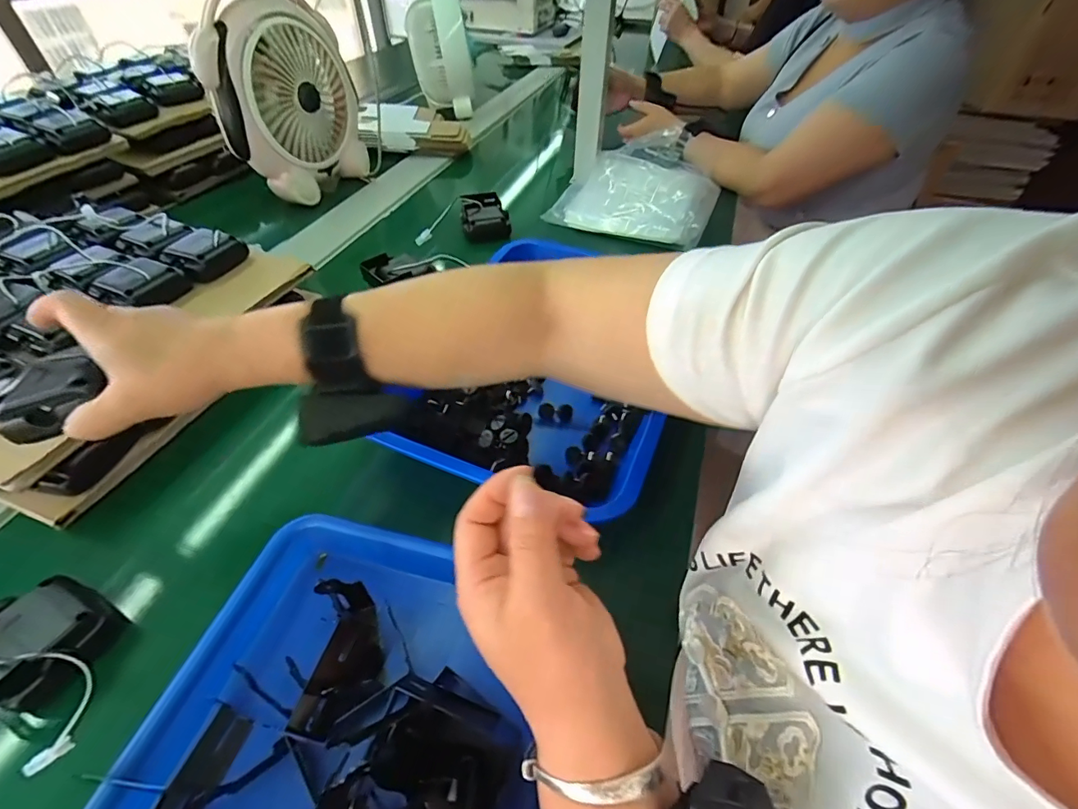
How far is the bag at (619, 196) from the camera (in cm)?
74.4
